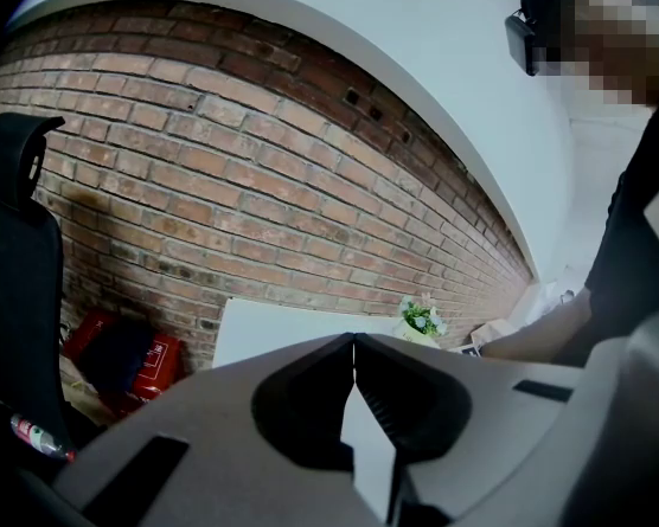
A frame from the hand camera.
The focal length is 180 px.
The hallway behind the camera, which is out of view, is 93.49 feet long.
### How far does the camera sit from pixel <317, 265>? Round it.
About 54 centimeters

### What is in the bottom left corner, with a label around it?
It is a clear plastic bottle.

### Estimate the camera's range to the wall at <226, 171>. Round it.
About 36 centimeters

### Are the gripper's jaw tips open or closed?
Closed together

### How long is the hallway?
The hallway is 93.49 feet long.

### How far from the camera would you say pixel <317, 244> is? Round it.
About 51 centimeters

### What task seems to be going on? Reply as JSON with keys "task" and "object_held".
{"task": "unclear", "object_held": null}

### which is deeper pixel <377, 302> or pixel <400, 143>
Pixel <377, 302>

